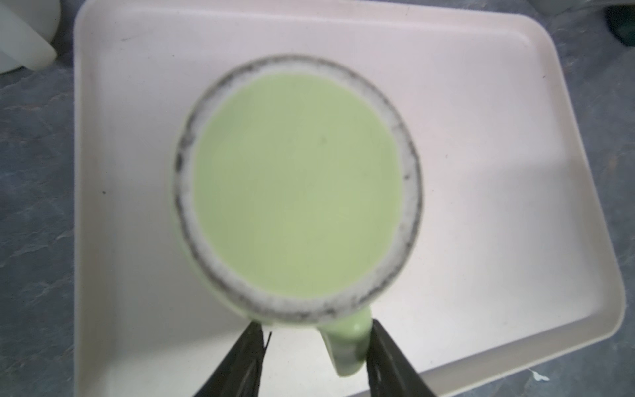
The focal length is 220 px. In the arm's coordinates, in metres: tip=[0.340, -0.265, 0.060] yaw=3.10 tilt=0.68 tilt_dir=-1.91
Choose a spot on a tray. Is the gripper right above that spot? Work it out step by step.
Tray: at (506, 294)
Where the gripper would land: (315, 326)
Offset right in the picture ≈ 0.167 m
Offset up in the picture ≈ -0.005 m, after correcting for the viewing angle (in raw pixels, the point is above the landing spot)
Picture right, in the arm's axes = (cos(yaw), sin(yaw)) = (cos(3.10), sin(3.10)) = (-0.999, 0.042)
Picture up, in the arm's axes = (-sin(yaw), cos(yaw)) = (-0.042, -0.999)
Move = offset right × picture right + offset up × picture up = 0.167 × (-0.999, 0.042) + (-0.005) × (-0.042, -0.999) = (-0.167, 0.012) m
Goal = tip + move = (0.340, -0.265) + (-0.167, 0.012) = (0.173, -0.253) m
Length of the move = √((-0.167)² + 0.012²) = 0.167 m
Lined up (within 0.02 m)? 0.167 ≥ 0.02, so no
